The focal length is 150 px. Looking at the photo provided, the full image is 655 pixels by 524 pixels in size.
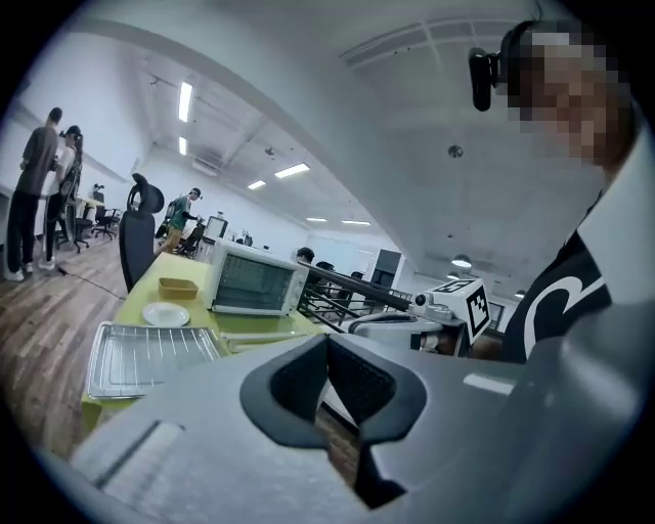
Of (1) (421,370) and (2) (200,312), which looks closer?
(1) (421,370)

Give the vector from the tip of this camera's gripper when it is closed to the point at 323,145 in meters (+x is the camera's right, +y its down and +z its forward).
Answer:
(-0.030, -1.206, 1.232)

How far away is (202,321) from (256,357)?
1.819 ft

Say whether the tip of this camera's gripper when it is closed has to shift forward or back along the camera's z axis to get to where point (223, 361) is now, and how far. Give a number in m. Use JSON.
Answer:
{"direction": "back", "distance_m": 0.050}

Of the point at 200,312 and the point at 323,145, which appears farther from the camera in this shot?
the point at 323,145

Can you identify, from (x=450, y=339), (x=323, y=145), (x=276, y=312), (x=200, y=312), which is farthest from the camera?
(x=323, y=145)

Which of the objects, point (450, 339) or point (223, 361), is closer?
point (223, 361)

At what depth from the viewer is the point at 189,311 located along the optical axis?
0.441m

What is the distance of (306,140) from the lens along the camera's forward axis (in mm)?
1299

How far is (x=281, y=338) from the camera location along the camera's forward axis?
0.479m

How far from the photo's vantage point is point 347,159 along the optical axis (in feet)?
5.251

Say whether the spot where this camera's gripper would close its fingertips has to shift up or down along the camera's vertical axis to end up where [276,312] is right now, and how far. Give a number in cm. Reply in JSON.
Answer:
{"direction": "down", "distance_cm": 19.5}

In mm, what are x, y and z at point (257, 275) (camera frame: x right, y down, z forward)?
(-292, 63, 626)

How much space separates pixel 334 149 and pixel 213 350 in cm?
184.0

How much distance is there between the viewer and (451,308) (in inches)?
6.82

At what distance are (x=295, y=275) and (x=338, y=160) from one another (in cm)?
144.9

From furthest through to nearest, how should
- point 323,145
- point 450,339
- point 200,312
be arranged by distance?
point 323,145 → point 200,312 → point 450,339

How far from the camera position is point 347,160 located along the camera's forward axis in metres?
1.607

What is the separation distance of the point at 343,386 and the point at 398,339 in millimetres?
101

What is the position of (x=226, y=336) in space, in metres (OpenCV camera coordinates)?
(-0.272, 0.206, 0.358)

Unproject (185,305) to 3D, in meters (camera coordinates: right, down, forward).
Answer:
(-0.535, 0.170, 0.460)

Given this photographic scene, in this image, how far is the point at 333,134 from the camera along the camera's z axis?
4.402ft

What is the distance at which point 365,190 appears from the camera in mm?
2030

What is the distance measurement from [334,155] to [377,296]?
1.466 meters

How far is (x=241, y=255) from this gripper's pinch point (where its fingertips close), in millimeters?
541

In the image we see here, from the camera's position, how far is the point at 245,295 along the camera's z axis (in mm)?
604

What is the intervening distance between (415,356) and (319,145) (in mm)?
1756
